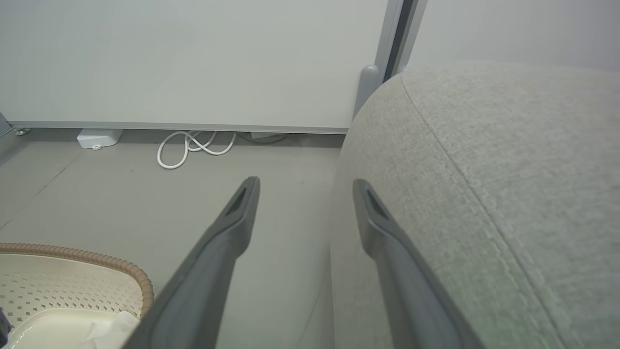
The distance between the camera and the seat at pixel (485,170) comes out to 11.5 centimeters.
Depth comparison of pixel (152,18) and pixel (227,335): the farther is pixel (152,18).
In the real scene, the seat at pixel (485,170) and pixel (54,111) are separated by 87.5 centimeters, point to point.
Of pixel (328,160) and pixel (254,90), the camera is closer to pixel (254,90).
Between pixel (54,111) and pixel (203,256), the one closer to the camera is pixel (203,256).
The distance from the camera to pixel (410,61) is 51.1 centimeters.
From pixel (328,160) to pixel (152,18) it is 48.6 centimeters.
